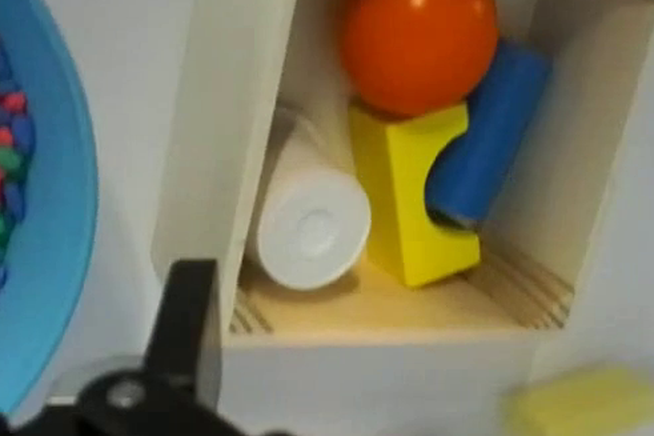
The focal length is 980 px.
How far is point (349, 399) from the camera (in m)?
0.386
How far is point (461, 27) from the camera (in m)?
0.292
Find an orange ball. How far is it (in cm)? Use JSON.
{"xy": [418, 31], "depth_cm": 29.0}
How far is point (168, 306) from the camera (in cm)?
13.9
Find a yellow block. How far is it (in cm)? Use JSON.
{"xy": [424, 251], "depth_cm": 33.0}
